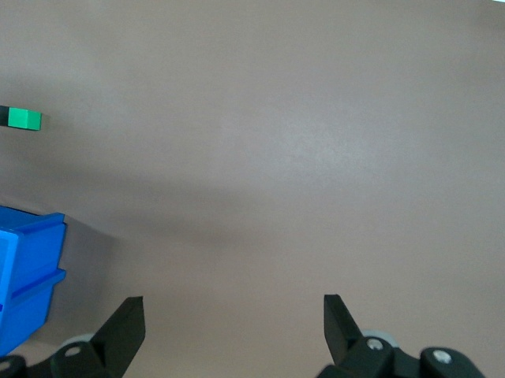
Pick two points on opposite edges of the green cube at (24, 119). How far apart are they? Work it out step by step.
Physical size: about 3.5 cm
Edge pixels: (23, 128), (26, 110)
Size in the image = sqrt((26 - 23)^2 + (128 - 110)^2) = 18 px
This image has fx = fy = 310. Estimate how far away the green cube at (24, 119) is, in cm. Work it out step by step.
Depth = focal length * physical size / size in the image = 310 * 3.5 / 18 = 60.3 cm
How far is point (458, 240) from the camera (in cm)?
58.3
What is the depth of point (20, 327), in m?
0.551
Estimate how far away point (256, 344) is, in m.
0.622
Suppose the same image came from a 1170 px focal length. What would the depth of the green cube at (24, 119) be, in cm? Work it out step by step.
Depth = focal length * physical size / size in the image = 1170 * 3.5 / 18 = 227.5 cm
